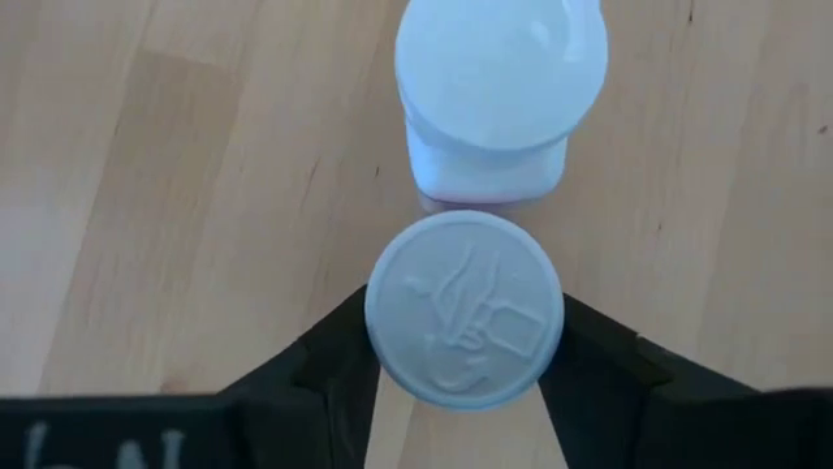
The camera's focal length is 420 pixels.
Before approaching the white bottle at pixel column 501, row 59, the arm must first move 5 millimeters right and 58 millimeters up.
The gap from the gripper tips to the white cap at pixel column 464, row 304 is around 37 millimeters.
